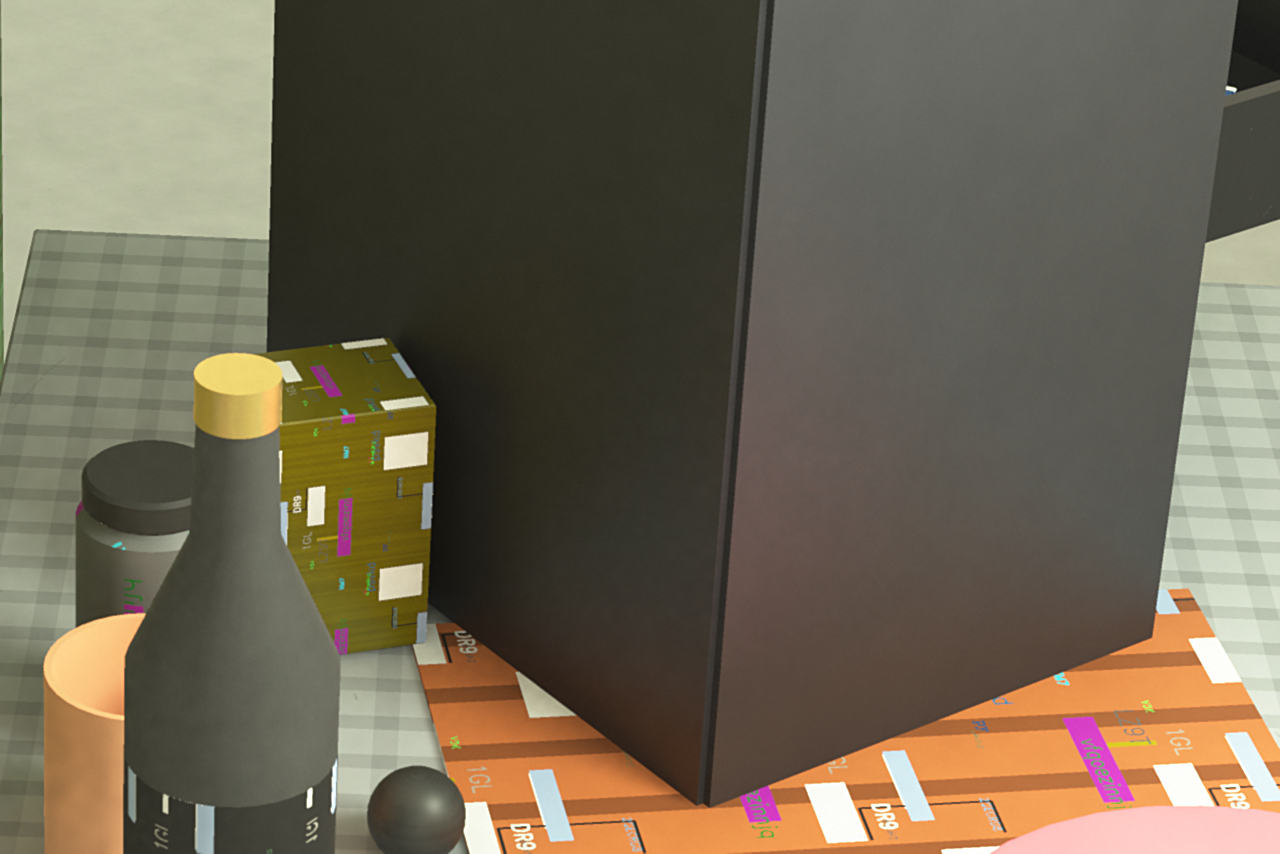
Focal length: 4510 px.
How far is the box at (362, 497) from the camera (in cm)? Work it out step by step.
Real size ≈ 13.3 cm
Edge pixels: (338, 344), (387, 647)
Size in pixels = √((387 - 338)² + (647 - 344)²) = 307 px
Depth = focal length × real size / size in pixels = 4510 × 13.3 / 307 = 195.4 cm
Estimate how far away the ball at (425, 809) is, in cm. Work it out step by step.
Real size ≈ 3.9 cm
Edge pixels: (367, 809), (465, 809)
Size in pixels = 465 - 367 = 98 px
Depth = focal length × real size / size in pixels = 4510 × 3.9 / 98 = 179.5 cm
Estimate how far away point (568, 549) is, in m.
1.88
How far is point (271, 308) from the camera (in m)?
2.03
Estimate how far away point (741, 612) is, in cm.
181.5
